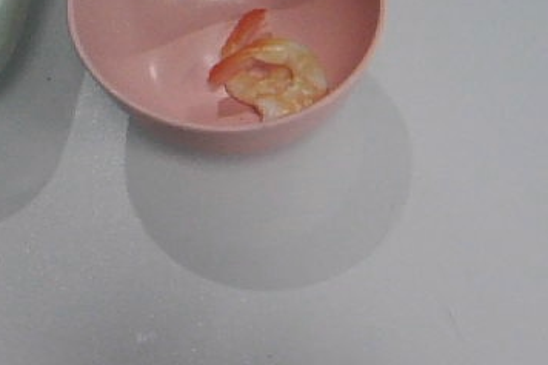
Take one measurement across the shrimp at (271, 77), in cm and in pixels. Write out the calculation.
Actual size ≈ 4.2 cm
Edge pixels: (235, 98), (313, 54)
Size in pixels = √((313 - 235)² + (98 - 54)²) = 90 px
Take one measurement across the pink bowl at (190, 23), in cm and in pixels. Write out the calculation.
Actual size ≈ 12.8 cm
Edge pixels: (70, 23), (380, 23)
Size in pixels = 380 - 70 = 310 px
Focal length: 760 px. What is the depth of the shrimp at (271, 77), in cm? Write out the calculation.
Distance = focal length × actual size / size in pixels = 760 × 4.2 / 90 = 35.5 cm
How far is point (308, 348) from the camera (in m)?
0.326
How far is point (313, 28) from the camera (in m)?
0.364
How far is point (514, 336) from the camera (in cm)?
33.2
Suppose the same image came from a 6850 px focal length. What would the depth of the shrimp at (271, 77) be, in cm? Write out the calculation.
Distance = focal length × actual size / size in pixels = 6850 × 4.2 / 90 = 319.7 cm
